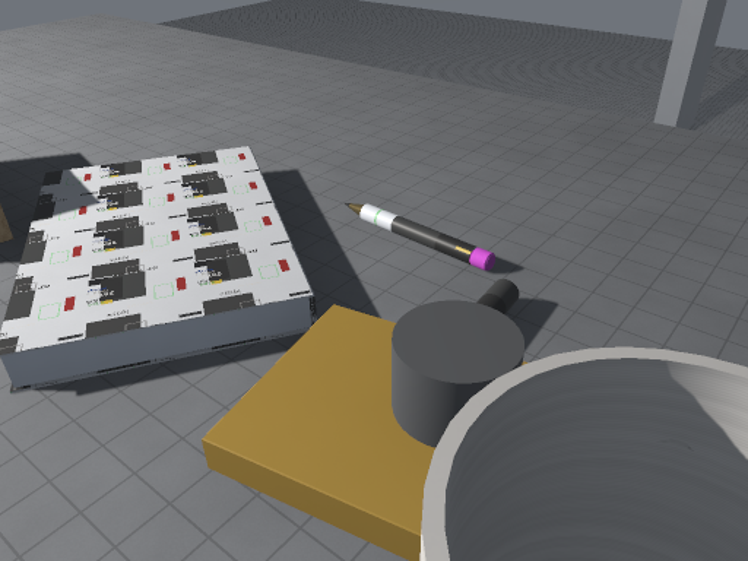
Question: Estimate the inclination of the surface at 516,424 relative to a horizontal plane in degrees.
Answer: 90°.

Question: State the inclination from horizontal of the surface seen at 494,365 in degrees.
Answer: 0°.

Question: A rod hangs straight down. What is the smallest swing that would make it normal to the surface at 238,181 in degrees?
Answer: 0°.

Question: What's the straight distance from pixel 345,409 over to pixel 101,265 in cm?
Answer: 16.1 centimeters.

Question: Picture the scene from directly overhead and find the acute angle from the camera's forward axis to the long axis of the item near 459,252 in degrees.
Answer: 47°.

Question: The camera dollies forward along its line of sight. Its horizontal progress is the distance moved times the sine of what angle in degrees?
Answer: 57°.

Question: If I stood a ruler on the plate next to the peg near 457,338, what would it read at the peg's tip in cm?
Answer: 3.2 centimeters.

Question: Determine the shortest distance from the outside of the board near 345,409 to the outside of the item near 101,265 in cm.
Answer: 0.8 centimeters.

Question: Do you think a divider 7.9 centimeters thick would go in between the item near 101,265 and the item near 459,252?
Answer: No.

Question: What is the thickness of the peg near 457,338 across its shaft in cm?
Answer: 4.7 centimeters.

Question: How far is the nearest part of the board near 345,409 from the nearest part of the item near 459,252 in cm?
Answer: 7.9 centimeters.

